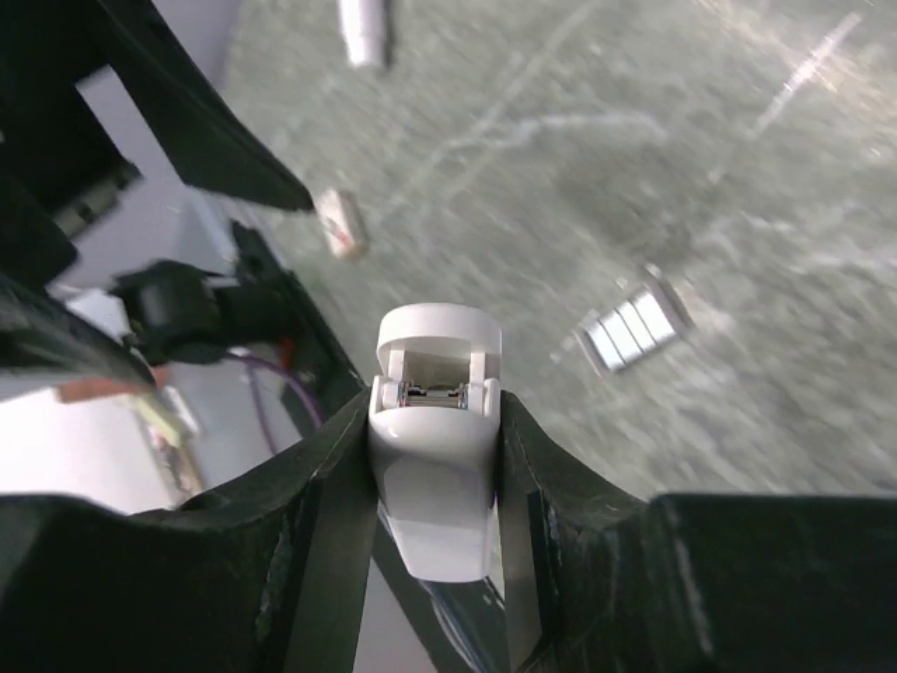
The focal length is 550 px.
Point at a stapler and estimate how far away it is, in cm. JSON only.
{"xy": [435, 456], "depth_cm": 11.2}
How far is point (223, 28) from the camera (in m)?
0.597
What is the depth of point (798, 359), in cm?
25.7
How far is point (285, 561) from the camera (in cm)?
6.8
